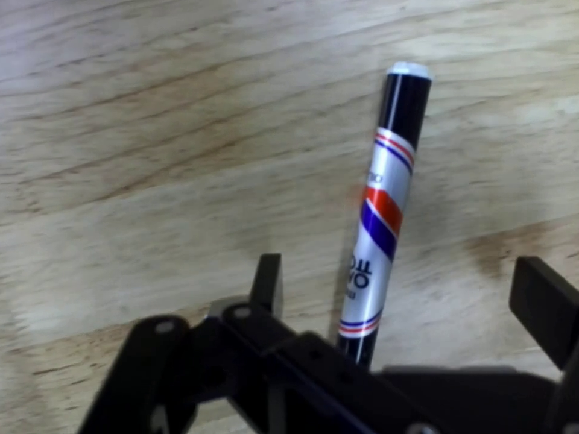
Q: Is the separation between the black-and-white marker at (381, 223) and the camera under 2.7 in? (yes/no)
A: no
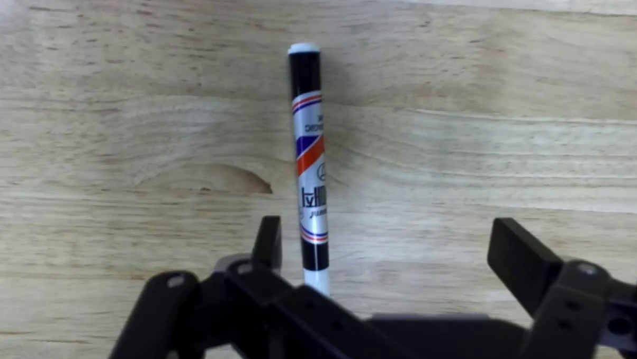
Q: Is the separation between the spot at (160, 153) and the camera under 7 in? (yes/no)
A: no
